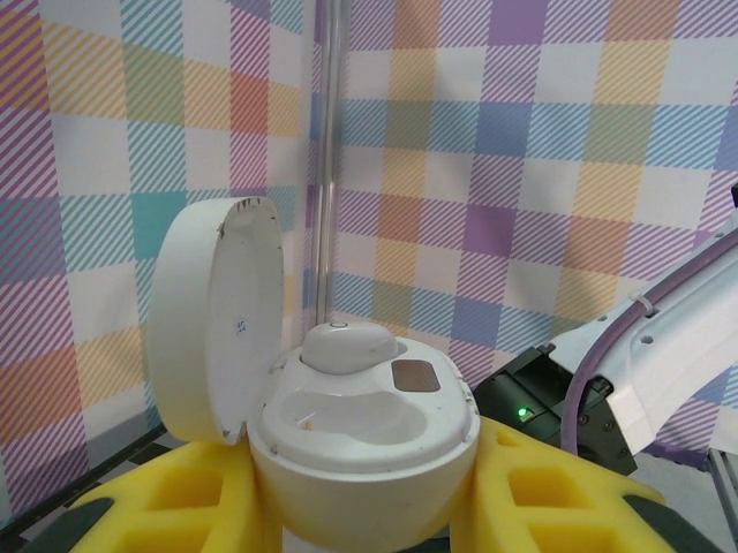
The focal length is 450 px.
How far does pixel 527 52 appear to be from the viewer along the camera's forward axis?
0.734 metres

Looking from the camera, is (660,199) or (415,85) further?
(415,85)

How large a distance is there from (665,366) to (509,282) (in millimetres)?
587

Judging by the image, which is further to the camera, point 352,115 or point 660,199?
point 352,115

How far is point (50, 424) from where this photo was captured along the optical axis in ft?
1.729

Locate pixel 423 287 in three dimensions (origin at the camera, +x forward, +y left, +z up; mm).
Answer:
(898, -121, -19)

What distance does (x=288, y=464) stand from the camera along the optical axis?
0.206 ft

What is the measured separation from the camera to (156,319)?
0.198ft

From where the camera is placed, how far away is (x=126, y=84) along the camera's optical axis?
538 mm

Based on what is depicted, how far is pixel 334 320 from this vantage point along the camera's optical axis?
1013mm

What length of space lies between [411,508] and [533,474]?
0.020 m

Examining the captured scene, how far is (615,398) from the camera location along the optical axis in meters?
0.232

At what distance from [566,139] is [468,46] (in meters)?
0.233

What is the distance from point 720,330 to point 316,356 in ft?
0.856

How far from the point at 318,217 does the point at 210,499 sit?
0.893 metres

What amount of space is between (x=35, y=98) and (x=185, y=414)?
1.780ft

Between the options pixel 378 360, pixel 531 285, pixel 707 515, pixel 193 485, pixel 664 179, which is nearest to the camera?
pixel 193 485

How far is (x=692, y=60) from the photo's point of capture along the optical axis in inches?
25.17

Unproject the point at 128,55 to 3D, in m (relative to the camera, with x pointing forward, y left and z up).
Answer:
(0.535, 0.279, 0.265)

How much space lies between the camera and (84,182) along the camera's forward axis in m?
0.519

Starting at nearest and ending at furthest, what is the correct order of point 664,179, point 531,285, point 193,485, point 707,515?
point 193,485, point 707,515, point 664,179, point 531,285

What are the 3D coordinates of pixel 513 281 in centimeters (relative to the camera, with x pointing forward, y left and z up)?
(81.5, -27.2, -0.7)

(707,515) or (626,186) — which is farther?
(626,186)
